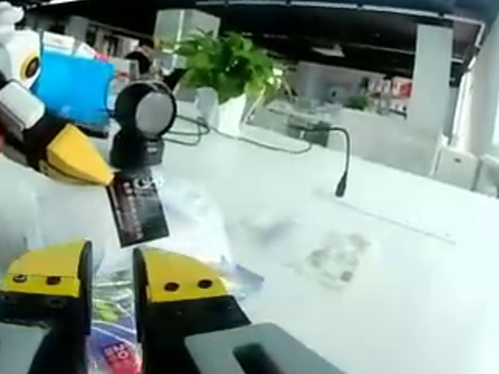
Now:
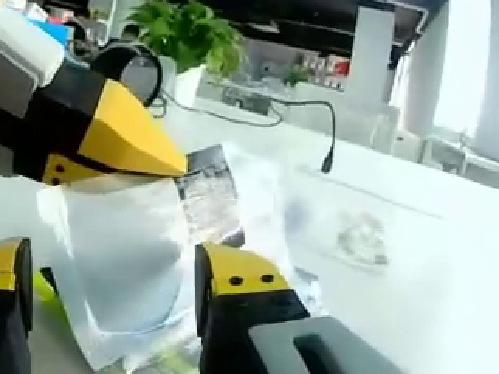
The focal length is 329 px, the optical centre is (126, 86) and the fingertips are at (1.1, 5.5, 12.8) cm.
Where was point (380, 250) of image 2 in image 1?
[352, 267]
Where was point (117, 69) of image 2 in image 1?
[135, 104]
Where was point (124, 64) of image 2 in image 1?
[139, 100]
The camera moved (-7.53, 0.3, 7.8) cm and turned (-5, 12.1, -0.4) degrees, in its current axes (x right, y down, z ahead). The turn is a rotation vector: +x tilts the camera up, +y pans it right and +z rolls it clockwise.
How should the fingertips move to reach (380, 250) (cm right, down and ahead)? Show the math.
Match in image 1: (352, 267)
Lens distortion: too large to triangulate
Estimated depth ≈ 21.5 cm
Right of the camera ≈ 24.4 cm
Down from the camera ≈ 15.8 cm
From the fingertips = (right, down, depth) - fingertips = (24.4, 15.8, 21.5) - (1.1, 5.5, 12.8) = (23.3, 10.3, 8.7) cm
Between the fingers? no
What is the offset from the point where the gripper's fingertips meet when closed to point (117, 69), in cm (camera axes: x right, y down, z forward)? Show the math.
Match in image 1: (135, 104)
Lens distortion: small
Corrected for the turn = (135, 104) rotated by (5, -12.1, 0.4) degrees = (65, 75)
Shift in x = 65 - 117 = -52 px
Pixels from centre = 65 - 126 = -61 px
Depth = (focal length * move right - pixels from centre * move ahead) / shift = (329 * (-7.53) - (-61) * 7.8) / (-52) = (-2477.37 - (-475.8)) / (-52) = -2001.57 / (-52) = 38.5 cm
Right of the camera = (x - centre x) * depth / focal length = (117 - 126) * 38.5 / 329 = -1.1 cm
Down from the camera = (y - centre y) * depth / focal length = (69 - 86) * 38.5 / 329 = -2.0 cm
From the fingertips = (right, down, depth) - fingertips = (-1.1, -2.0, 38.5) - (1.1, 5.5, 12.8) = (-2.2, -7.5, 25.7) cm
Between the fingers? no
